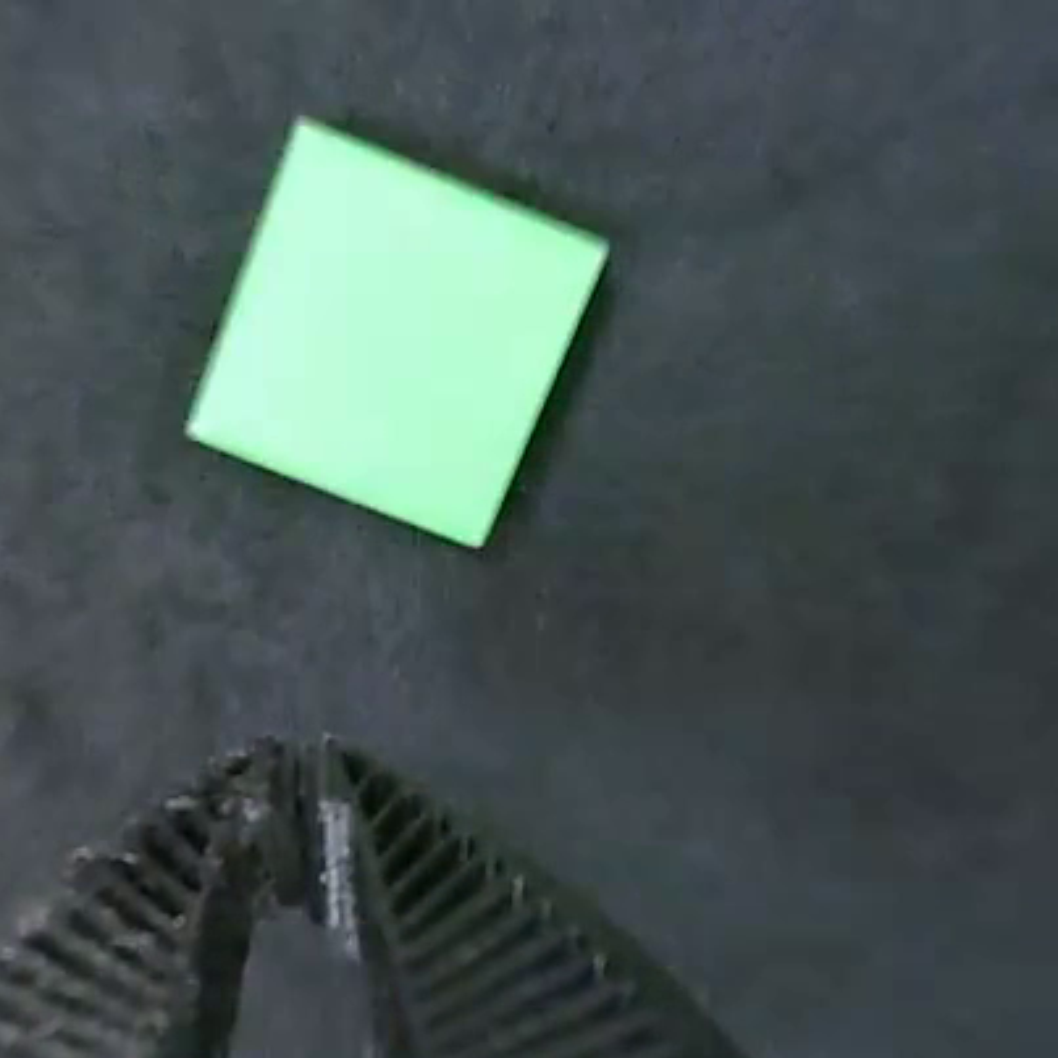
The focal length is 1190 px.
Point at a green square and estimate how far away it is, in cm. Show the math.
Location: (395, 326)
Endpoints: (329, 495), (455, 178)
Span in pixels = sqrt((455 - 329)^2 + (495 - 178)^2) = 341 px
Actual span ≈ 3.7 cm
Distance = focal length * actual span / span in pixels = 1190 * 3.7 / 341 = 12.9 cm
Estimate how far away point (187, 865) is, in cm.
10.6
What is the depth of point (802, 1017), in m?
0.171
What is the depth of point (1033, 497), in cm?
14.7
